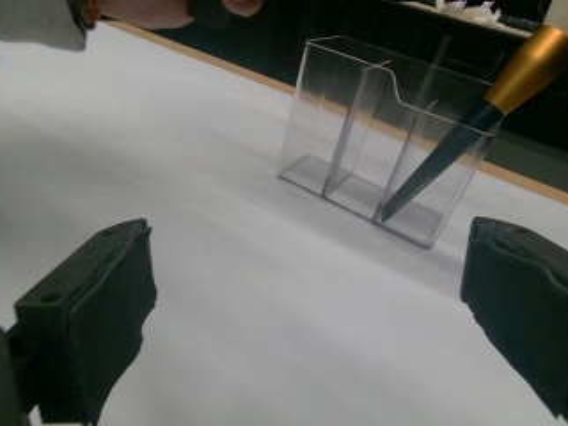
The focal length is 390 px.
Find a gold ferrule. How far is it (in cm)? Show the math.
Pixel: (545, 55)
Edge pixels: (514, 55), (544, 85)
Apparent span = √((544 - 514)² + (85 - 55)²) = 42 px
True span ≈ 2.4 cm
Distance from the camera = focal length × true span / apparent span = 390 × 2.4 / 42 = 22.3 cm
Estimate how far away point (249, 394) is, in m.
0.15
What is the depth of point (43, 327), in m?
0.06
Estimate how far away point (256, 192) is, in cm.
28.0
